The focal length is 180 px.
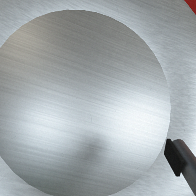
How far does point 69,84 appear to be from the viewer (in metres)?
0.131

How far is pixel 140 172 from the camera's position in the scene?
0.138 metres

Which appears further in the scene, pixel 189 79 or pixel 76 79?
pixel 189 79

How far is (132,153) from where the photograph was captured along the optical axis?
13.8cm

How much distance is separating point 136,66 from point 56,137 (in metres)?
0.087

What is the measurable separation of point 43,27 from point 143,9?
87 millimetres

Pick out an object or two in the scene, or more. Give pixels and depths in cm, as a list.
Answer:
- plate (82, 95): 13.3 cm

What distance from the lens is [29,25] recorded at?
0.129 m

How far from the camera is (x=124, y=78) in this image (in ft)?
0.482

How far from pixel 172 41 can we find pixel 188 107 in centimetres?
5.9

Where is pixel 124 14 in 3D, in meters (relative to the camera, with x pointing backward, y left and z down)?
(-0.155, -0.023, -0.072)

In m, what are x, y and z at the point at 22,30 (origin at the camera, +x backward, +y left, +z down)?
(-0.126, 0.055, -0.049)

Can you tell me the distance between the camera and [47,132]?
4.74 inches

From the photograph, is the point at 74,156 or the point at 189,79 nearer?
the point at 74,156

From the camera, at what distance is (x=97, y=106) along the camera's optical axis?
135 mm

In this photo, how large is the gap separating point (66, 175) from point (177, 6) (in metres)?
0.168

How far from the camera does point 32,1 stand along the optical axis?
0.129 m
